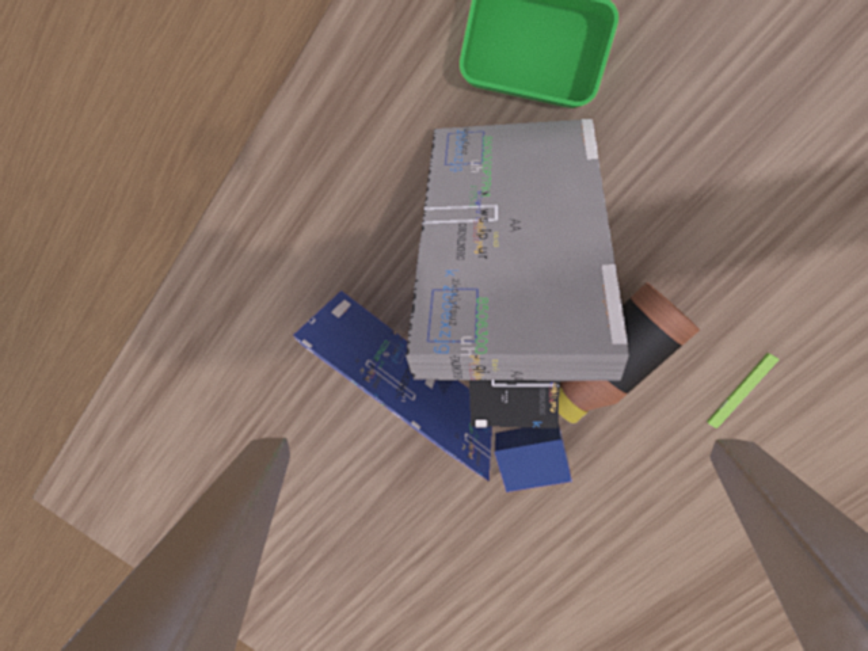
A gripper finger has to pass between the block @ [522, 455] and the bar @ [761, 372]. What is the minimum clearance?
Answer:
Approx. 4.4 inches.
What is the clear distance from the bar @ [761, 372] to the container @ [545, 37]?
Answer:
Approx. 9.0 inches.
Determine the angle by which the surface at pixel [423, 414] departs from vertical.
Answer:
Approx. 0°.
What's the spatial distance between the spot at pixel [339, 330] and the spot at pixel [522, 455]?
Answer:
Approx. 6.9 inches.
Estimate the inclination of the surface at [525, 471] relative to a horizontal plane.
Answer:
Approx. 0°.
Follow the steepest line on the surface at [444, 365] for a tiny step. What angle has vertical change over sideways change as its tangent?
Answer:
Approx. 36°.
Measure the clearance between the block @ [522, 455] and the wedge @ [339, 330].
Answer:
Approx. 0.6 inches.
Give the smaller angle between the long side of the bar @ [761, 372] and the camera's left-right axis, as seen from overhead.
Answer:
Approx. 62°.
